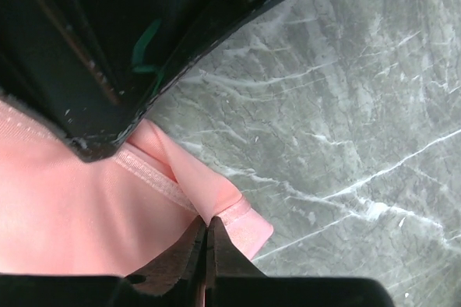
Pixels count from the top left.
1. Is the pink napkin at x=45, y=212 positioned to the left or right of the gripper in this frame?
[A] right
[B] left
B
2. Quick one: depth of the pink napkin at x=45, y=212?
[A] 4.6 cm
[B] 12.8 cm
[C] 7.6 cm
B
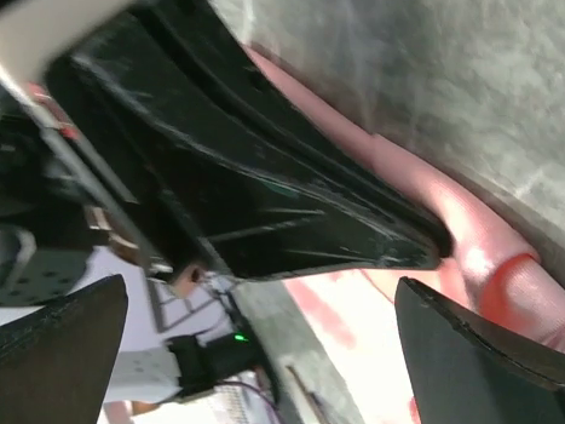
3. Is the pink napkin at x=493, y=274 positioned to the left or right of the gripper in this frame?
[A] left
[B] right
B
4. Quick one: depth of the pink napkin at x=493, y=274?
[A] 12.6 cm
[B] 19.5 cm
A
